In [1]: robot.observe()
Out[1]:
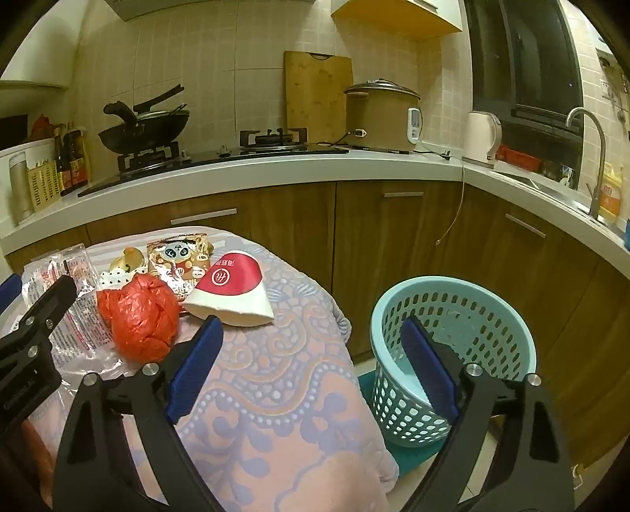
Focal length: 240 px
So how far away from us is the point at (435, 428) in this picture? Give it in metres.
0.244
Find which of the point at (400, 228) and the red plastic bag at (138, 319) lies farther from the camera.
point at (400, 228)
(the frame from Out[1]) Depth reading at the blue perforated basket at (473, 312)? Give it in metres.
0.369
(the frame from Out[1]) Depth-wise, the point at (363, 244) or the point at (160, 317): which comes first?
point at (160, 317)
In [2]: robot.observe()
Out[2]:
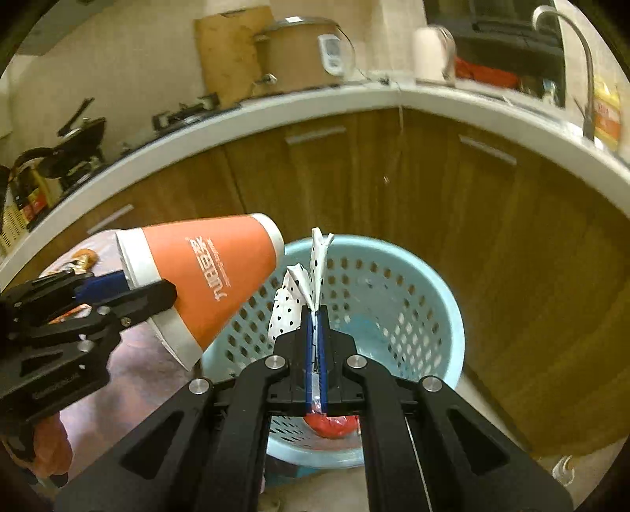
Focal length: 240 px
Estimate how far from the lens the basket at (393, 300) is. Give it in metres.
0.317
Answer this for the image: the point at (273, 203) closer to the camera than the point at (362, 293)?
no
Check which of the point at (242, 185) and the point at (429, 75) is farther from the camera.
point at (429, 75)
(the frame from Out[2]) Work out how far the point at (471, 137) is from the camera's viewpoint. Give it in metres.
0.371
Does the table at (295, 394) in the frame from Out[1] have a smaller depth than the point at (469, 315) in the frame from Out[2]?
yes
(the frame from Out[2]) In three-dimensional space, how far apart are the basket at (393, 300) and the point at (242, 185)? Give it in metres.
0.385
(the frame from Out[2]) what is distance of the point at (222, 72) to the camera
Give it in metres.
0.677
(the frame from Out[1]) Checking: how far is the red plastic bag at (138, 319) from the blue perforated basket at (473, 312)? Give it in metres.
0.492
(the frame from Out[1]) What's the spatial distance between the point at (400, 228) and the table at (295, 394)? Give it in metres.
0.590
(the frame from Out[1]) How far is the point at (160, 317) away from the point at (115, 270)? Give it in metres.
0.102
